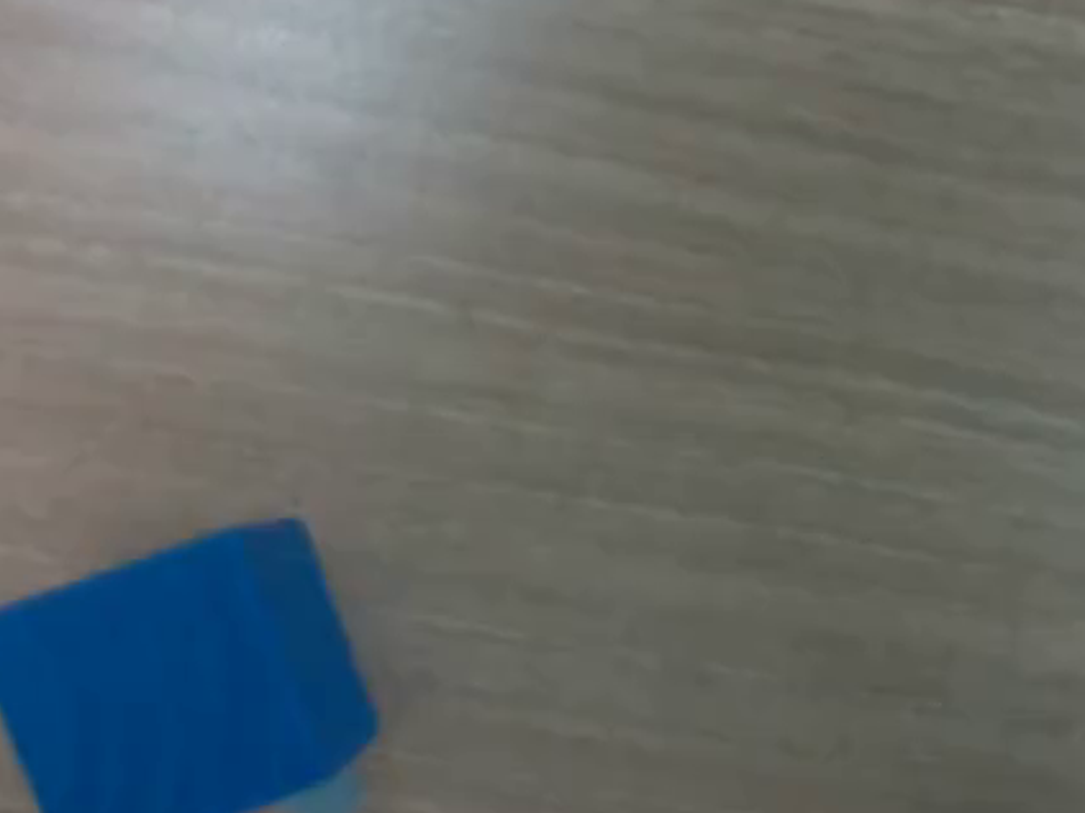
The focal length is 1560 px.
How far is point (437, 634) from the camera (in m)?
0.17
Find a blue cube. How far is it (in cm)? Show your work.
Position in the image: (180, 691)
Endpoints: (17, 746), (345, 633)
Size in pixels = √((345 - 17)² + (746 - 633)²) = 347 px
True size ≈ 3.3 cm
Distance from the camera = focal length · true size / size in pixels = 1560 · 3.3 / 347 = 14.8 cm
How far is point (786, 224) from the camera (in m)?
0.17
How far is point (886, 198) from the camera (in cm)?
17.0
